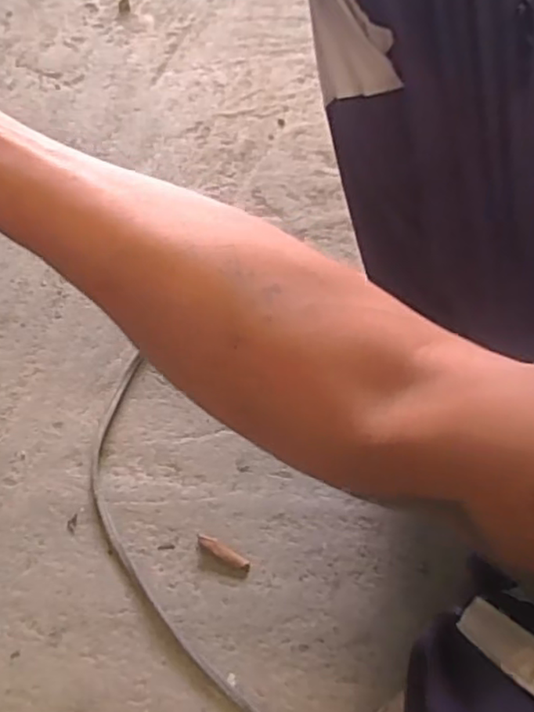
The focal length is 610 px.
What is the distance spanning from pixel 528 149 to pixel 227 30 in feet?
2.466

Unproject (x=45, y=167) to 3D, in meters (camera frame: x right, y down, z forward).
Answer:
(-0.102, -0.084, 0.270)

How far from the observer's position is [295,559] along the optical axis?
576 mm

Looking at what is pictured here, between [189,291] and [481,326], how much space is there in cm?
24.9

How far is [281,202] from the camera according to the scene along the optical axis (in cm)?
84.8

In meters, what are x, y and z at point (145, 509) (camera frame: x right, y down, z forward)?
(-0.122, 0.152, 0.572)

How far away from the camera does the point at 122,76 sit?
3.034ft

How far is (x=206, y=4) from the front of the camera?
3.470 ft

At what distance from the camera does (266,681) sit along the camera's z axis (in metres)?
0.517

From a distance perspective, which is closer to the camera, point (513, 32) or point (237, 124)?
point (513, 32)

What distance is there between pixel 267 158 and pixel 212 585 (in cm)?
57.9

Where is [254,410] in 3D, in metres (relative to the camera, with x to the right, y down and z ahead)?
(-0.008, 0.025, 0.262)

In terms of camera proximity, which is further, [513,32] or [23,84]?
[23,84]

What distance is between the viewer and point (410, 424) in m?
0.241

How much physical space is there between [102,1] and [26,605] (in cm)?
94.9

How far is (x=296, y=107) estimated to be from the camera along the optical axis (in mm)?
948

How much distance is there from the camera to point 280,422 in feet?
0.846

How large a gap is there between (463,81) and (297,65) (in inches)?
24.87

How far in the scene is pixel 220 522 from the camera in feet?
1.910

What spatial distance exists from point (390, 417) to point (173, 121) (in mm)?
751
